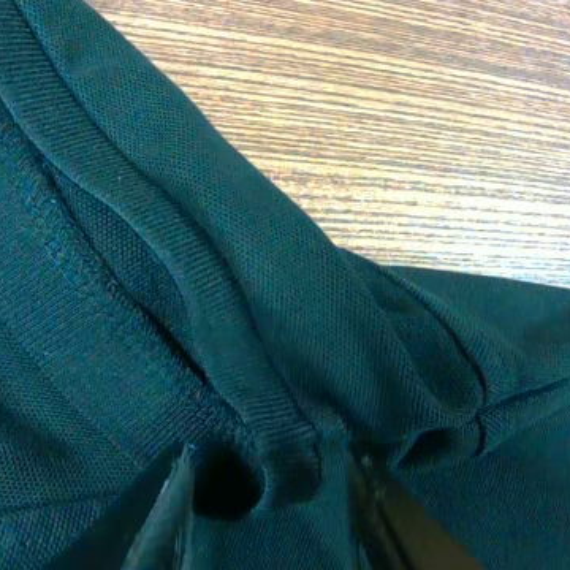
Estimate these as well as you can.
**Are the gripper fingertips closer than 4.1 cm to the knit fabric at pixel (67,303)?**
No.

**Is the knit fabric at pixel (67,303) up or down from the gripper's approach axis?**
Up.

